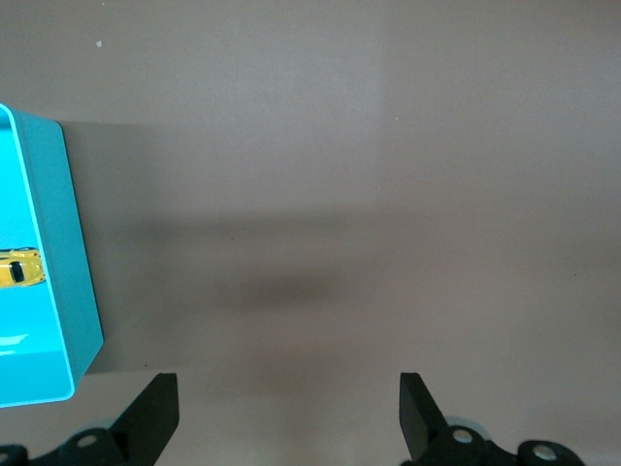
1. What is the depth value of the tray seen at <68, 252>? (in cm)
43.1 cm
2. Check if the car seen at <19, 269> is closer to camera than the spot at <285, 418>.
Yes
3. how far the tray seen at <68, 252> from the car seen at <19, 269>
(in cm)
7.3 cm
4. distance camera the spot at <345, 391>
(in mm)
586 mm
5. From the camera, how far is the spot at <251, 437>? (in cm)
59.2 cm
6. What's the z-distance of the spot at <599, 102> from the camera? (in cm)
49.9 cm
